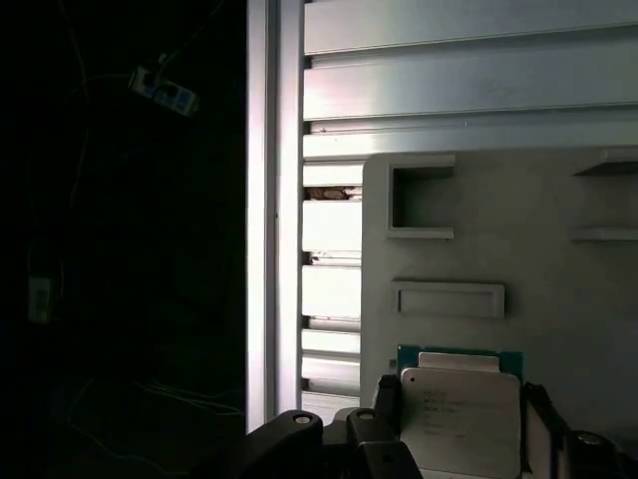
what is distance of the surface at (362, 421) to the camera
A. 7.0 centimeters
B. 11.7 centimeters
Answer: B
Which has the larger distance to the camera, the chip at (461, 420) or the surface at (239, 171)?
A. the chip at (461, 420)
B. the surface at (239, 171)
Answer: B
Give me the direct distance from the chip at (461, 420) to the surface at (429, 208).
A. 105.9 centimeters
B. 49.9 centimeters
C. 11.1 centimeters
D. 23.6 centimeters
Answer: C
